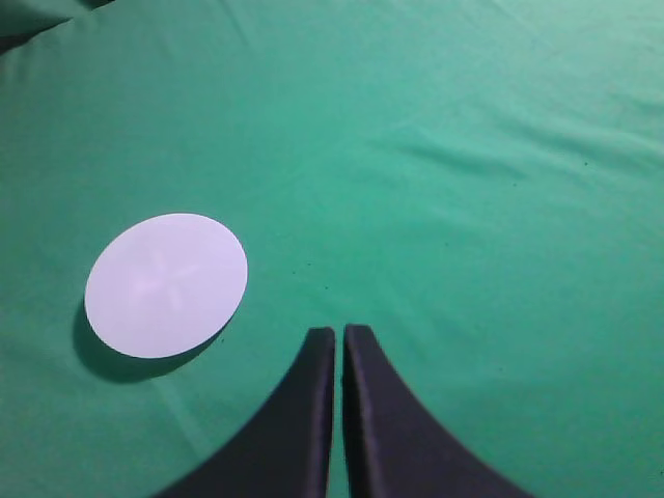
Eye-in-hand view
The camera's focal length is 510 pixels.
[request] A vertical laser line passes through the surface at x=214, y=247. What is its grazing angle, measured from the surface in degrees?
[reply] 87
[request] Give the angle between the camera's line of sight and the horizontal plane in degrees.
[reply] 59
